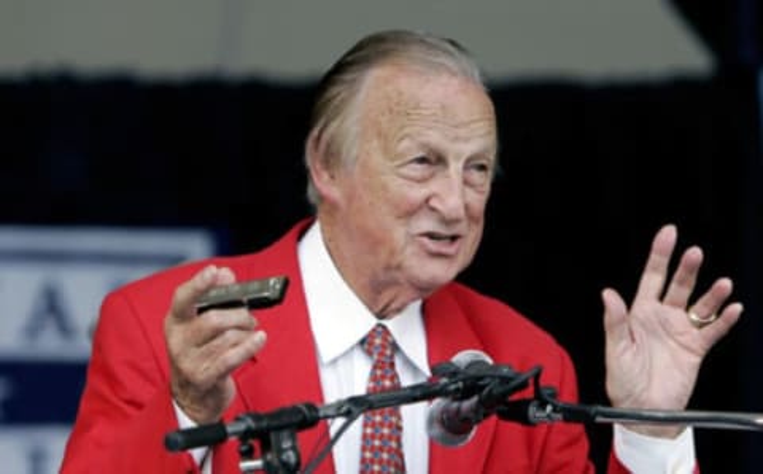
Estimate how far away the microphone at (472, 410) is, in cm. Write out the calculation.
Edges: (429, 435), (504, 365)
True size across the line of sight ≈ 14.7 cm
Size in pixels = sqrt((504 - 429)^2 + (435 - 365)^2) = 103 px
Focal length ≈ 4020 px
Distance from the camera = focal length * true size / size in pixels = 4020 * 14.7 / 103 = 573.7 cm
